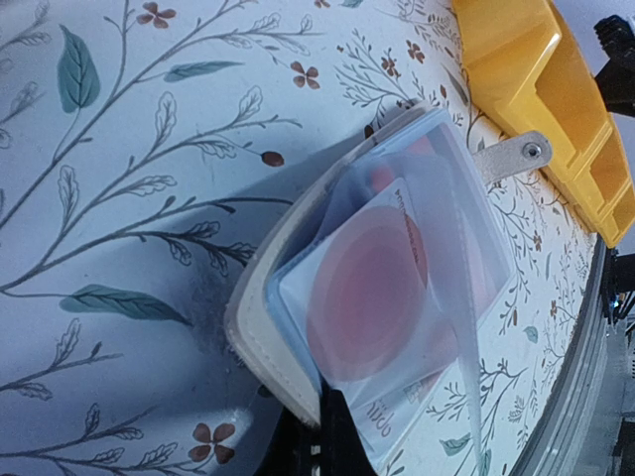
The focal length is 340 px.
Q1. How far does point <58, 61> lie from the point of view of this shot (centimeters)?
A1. About 7.4 cm

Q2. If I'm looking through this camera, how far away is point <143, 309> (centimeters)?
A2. About 8.0 cm

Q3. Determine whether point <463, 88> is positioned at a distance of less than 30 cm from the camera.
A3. Yes

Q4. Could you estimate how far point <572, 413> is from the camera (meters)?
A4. About 0.248 m

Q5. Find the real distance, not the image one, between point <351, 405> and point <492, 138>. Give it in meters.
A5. About 0.198 m

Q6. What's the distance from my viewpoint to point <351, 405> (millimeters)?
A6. About 100 mm

